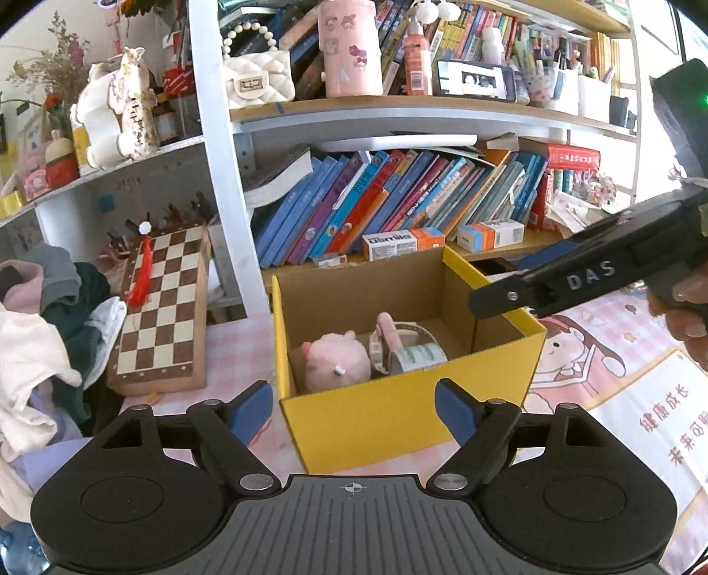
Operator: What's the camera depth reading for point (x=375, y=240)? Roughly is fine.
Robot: 58cm.
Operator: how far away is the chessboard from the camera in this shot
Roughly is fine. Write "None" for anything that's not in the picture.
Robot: 42cm.
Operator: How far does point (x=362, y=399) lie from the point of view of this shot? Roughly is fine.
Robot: 24cm.
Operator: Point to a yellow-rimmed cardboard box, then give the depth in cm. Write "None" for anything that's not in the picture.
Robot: (x=407, y=416), 27cm
